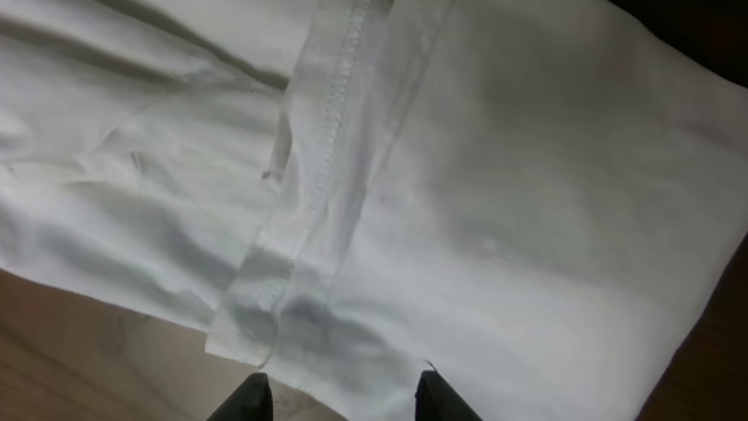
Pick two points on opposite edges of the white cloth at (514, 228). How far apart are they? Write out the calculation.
Actual size ≈ 20.7 cm
Edge pixels: (286, 116), (697, 318)
Size in the image = √((697 − 286)² + (318 − 116)²) = 458 px
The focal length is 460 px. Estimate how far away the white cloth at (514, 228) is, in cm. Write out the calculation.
Distance from the camera = focal length × actual size ÷ size in the image = 460 × 20.7 ÷ 458 = 20.8 cm
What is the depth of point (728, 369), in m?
0.21
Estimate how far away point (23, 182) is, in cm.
21.9
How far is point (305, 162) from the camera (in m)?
0.20
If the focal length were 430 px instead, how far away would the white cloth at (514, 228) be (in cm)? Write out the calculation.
Distance from the camera = focal length × actual size ÷ size in the image = 430 × 20.7 ÷ 458 = 19.4 cm
